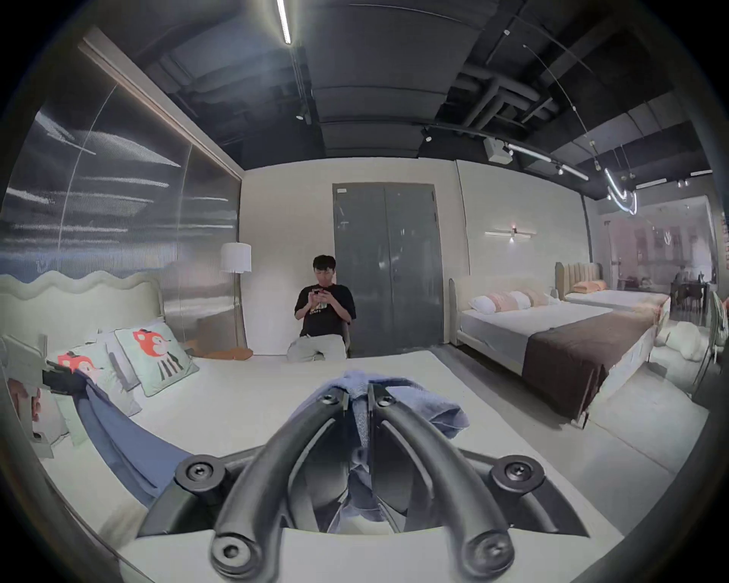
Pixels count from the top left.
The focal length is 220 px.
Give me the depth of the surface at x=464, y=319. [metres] approx. 2.55 m
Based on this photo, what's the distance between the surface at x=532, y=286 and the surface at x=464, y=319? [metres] approx. 1.40 m
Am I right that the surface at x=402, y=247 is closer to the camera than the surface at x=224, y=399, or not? no
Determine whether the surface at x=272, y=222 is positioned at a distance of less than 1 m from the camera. no
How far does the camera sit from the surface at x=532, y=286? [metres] approx. 2.69 m
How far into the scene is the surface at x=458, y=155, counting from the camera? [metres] approx. 2.80 m
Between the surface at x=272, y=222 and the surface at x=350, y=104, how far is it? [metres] approx. 1.81 m
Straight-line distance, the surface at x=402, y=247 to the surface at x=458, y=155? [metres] approx. 1.88 m
